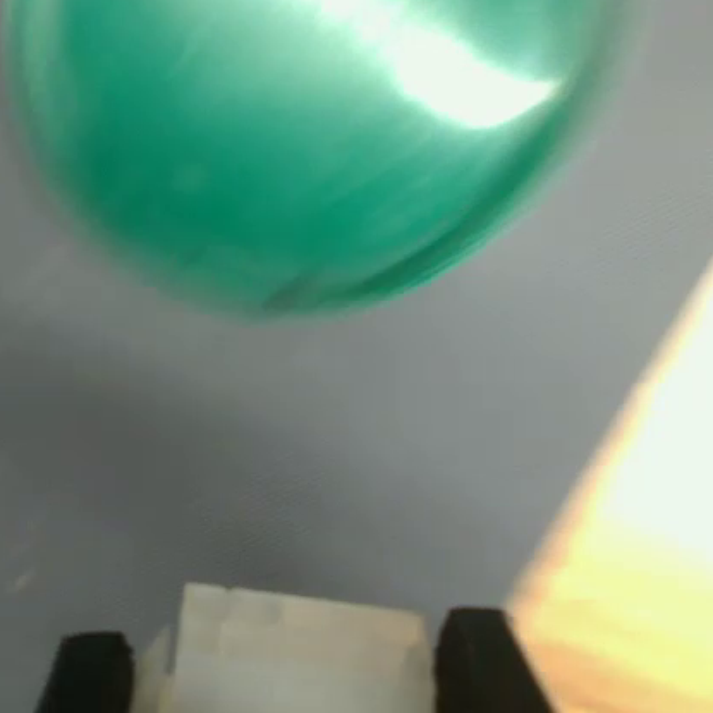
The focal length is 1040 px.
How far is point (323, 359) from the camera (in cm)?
18.5
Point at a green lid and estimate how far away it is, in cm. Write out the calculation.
Position in the image: (310, 95)
Edge pixels: (21, 101), (585, 101)
Apparent size = 585 - 21 = 564 px
Physical size ≈ 9.2 cm
Depth = focal length × physical size / apparent size = 1040 × 9.2 / 564 = 17.0 cm
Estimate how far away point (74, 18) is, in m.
0.164
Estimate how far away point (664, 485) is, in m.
0.195
